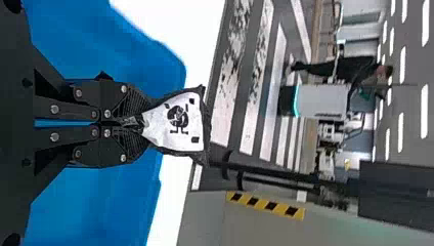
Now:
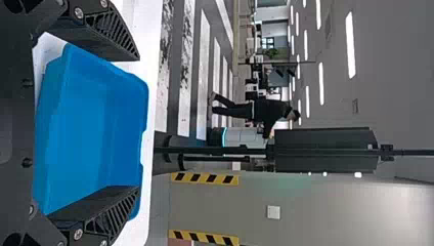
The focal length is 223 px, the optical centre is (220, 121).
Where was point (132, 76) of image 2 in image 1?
[161, 46]
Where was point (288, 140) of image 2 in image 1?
[378, 178]
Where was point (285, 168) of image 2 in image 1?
[370, 214]
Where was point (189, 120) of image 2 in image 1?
[254, 137]
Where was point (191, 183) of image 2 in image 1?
[248, 207]
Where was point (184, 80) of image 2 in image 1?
[253, 94]
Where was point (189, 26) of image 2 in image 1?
[264, 39]
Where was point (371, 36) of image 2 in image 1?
out of view
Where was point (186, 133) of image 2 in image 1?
[249, 151]
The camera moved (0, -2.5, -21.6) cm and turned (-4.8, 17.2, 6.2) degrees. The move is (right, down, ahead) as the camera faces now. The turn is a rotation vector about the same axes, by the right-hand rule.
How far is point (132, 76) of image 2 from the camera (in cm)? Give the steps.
Same point in image 1: (161, 46)
Lens distortion: small
With the camera's turn undone = (161, 46) rotated by (4.8, -17.2, -6.2) degrees = (66, 24)
Shift in x = 66 − 132 = -66 px
Pixels from centre = 66 − 220 = -154 px
Depth = (focal length × move right − pixels from centre × move ahead) ÷ shift = (223 × 0 − (-154) × (-21.6)) ÷ (-66) = (0 − 3326.4) ÷ (-66) = -3326.4 ÷ (-66) = 50.4 cm
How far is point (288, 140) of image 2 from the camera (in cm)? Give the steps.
Same point in image 1: (378, 178)
Lens distortion: small
With the camera's turn undone = (378, 178) rotated by (4.8, -17.2, -6.2) degrees = (295, 140)
Shift in x = 295 − 288 = 7 px, too small to triangulate
Estimated depth ≈ 169.6 cm
